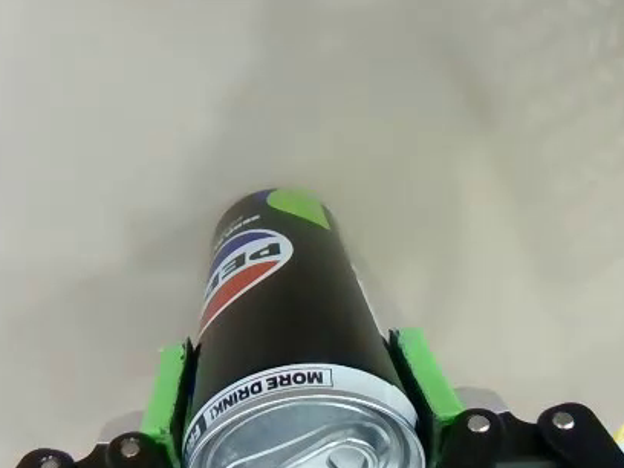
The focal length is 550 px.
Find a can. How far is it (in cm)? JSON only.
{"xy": [303, 451], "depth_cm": 11.0}
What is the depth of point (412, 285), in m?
0.252
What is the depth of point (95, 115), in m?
0.221
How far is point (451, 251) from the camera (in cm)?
24.8
